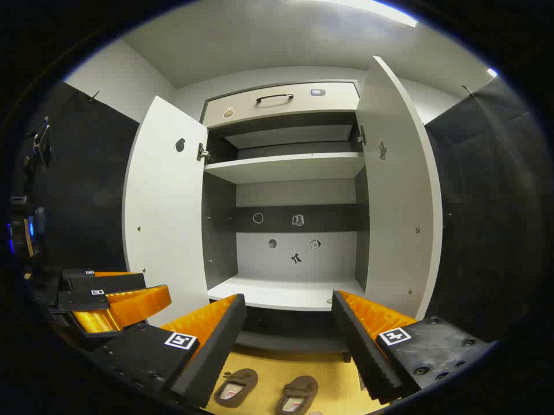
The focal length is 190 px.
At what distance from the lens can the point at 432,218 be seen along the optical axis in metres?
0.158

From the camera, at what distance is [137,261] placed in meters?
0.287

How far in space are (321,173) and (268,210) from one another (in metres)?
0.280

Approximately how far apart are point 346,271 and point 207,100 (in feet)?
3.175

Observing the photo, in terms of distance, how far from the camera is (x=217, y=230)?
0.631 metres

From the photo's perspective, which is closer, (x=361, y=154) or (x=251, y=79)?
(x=361, y=154)

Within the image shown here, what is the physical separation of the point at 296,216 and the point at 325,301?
1.295 ft

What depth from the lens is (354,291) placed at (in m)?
0.503

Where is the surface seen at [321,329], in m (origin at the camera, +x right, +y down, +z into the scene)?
(0.159, 0.512, 0.526)

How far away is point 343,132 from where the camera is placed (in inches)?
25.11

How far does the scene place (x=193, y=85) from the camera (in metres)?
1.700

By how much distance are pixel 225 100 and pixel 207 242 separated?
1.941 ft

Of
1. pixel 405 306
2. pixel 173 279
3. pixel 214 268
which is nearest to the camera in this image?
pixel 405 306

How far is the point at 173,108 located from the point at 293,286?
75.6 cm

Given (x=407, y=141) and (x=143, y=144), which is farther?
(x=143, y=144)

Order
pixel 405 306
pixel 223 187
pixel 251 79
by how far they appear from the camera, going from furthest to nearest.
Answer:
pixel 251 79
pixel 223 187
pixel 405 306

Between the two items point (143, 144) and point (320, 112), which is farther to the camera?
point (320, 112)

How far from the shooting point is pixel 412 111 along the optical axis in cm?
17.0

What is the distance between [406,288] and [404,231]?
10.1 cm

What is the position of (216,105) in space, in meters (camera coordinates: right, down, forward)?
(-0.233, -0.436, 0.568)

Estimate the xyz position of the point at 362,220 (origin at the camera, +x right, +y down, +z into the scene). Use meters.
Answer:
(0.290, 0.049, 0.577)

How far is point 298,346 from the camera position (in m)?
0.426

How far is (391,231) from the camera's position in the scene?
28.8 cm
